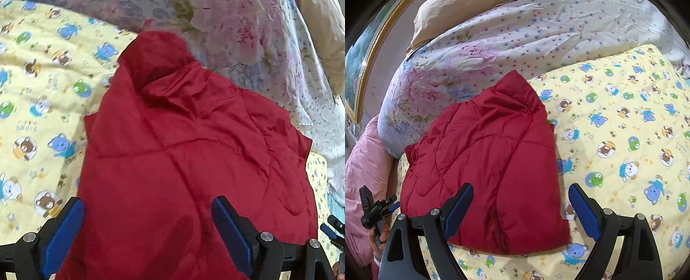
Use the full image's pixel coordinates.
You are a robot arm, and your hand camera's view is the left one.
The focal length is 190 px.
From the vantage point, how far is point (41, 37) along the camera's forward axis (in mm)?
210

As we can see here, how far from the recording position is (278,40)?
0.315 meters

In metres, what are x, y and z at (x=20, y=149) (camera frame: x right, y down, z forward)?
(-0.167, 0.010, 0.158)

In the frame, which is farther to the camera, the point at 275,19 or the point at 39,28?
the point at 275,19

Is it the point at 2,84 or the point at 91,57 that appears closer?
the point at 2,84

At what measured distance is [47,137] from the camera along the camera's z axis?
7.35 inches

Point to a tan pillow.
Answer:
(324, 31)

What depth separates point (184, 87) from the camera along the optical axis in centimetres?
20.3

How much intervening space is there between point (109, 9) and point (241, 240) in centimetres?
35.9

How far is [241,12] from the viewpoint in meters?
0.293

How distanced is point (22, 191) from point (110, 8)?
31.1 centimetres

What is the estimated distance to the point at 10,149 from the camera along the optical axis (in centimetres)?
15.1

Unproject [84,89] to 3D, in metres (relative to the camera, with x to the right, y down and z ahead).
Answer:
(-0.124, -0.072, 0.240)

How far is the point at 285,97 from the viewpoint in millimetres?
396

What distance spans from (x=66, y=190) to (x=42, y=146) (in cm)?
5.9

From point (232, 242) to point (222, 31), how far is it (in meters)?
0.372

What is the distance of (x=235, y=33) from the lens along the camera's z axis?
325mm

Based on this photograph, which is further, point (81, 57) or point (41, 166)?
point (81, 57)

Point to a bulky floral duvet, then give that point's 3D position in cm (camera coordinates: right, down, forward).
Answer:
(190, 0), at (4.0, -24.0, 26.1)

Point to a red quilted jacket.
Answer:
(184,170)
